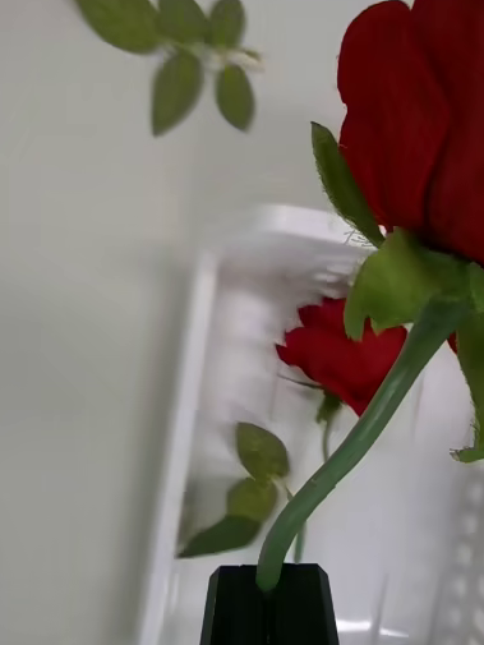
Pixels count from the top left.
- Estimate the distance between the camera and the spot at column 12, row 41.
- 357 millimetres
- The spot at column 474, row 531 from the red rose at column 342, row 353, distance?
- 202 millimetres
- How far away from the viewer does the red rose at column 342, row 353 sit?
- 313 millimetres
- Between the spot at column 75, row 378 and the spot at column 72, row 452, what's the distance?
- 54 millimetres
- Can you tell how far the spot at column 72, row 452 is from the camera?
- 368 millimetres
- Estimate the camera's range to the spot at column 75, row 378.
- 367 millimetres
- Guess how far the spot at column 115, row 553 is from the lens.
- 372 millimetres
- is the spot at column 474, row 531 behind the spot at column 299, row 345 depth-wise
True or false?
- true
